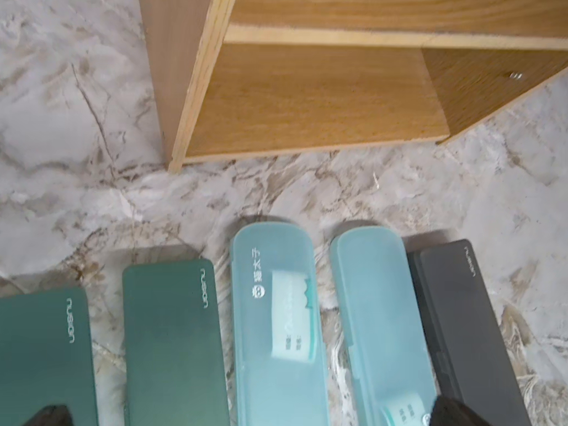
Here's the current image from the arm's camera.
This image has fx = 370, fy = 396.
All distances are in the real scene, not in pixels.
How distant is the spot at x=134, y=24 from the spot at x=57, y=185?
Answer: I get 16.1 cm.
What's the camera's distance to the spot at x=388, y=368?
Answer: The depth is 33.0 cm.
Next: the spot at x=327, y=352 or the spot at x=42, y=210, which is closer to the camera?
Answer: The spot at x=42, y=210, I think.
Estimate depth: the spot at x=134, y=24.
Answer: Looks like 33.6 cm.
Camera distance of the spot at x=387, y=415?
Answer: It's about 31.8 cm away.
What's the z-distance of the spot at x=57, y=185 from the camera?
Answer: Around 27.8 cm.
Distance of the spot at x=86, y=73 from camera < 56 cm?
Answer: Yes.
Q: distance between the spot at x=388, y=368 and the spot at x=327, y=352?
Answer: Close to 5.3 cm.
